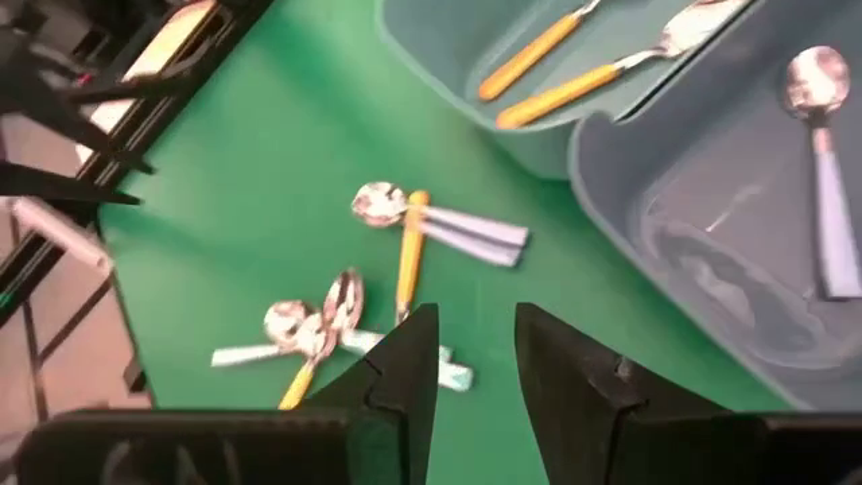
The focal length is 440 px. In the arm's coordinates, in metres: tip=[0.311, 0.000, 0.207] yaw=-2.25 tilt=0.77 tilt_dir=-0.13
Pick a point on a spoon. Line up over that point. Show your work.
Spoon: pixel (818, 73)
Where the gripper would land: (594, 354)
Offset right in the picture ~ 0.147 m
Offset up in the picture ~ 0.162 m
Picture right, in the arm's axes = (cos(yaw), sin(yaw)) = (cos(-2.25), sin(-2.25)) = (-0.628, -0.778)
Picture up, in the arm's axes = (-sin(yaw), cos(yaw)) = (0.778, -0.628)
Move = offset right * picture right + offset up * picture up = 0.147 * (-0.628, -0.778) + 0.162 * (0.778, -0.628) = (0.034, -0.216) m
New position = tip + move = (0.311, 0.000) + (0.034, -0.216) = (0.345, -0.216) m
Length of the move = sqrt(0.034**2 + (-0.216)**2) = 0.219 m
Lined up before moving (within 0.02 m)? 0.219 >= 0.02, so no
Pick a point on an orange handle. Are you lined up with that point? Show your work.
Orange handle: pixel (509, 72)
Where the gripper would land: (594, 354)
Offset right in the picture ~ -0.044 m
Offset up in the picture ~ 0.229 m
Picture right, in the arm's axes = (cos(yaw), sin(yaw)) = (cos(-2.25), sin(-2.25)) = (-0.628, -0.778)
Picture up, in the arm's axes = (-sin(yaw), cos(yaw)) = (0.778, -0.628)
Move = offset right * picture right + offset up * picture up = -0.044 * (-0.628, -0.778) + 0.229 * (0.778, -0.628) = (0.206, -0.110) m
New position = tip + move = (0.311, 0.000) + (0.206, -0.110) = (0.517, -0.110) m
Length of the move = sqrt(0.206**2 + (-0.110)**2) = 0.234 m
Lined up (within 0.02 m)? 0.234 >= 0.02, so no
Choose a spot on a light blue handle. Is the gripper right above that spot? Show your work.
Light blue handle: pixel (839, 255)
Where the gripper would land: (594, 354)
Offset right in the picture ~ 0.136 m
Offset up in the picture ~ 0.051 m
Picture right, in the arm's axes = (cos(yaw), sin(yaw)) = (cos(-2.25), sin(-2.25)) = (-0.628, -0.778)
Picture up, in the arm's axes = (-sin(yaw), cos(yaw)) = (0.778, -0.628)
Move = offset right * picture right + offset up * picture up = 0.136 * (-0.628, -0.778) + 0.051 * (0.778, -0.628) = (-0.046, -0.138) m
New position = tip + move = (0.311, 0.000) + (-0.046, -0.138) = (0.265, -0.138) m
Length of the move = sqrt((-0.046)**2 + (-0.138)**2) = 0.145 m
Lined up (within 0.02 m)? 0.145 >= 0.02, so no
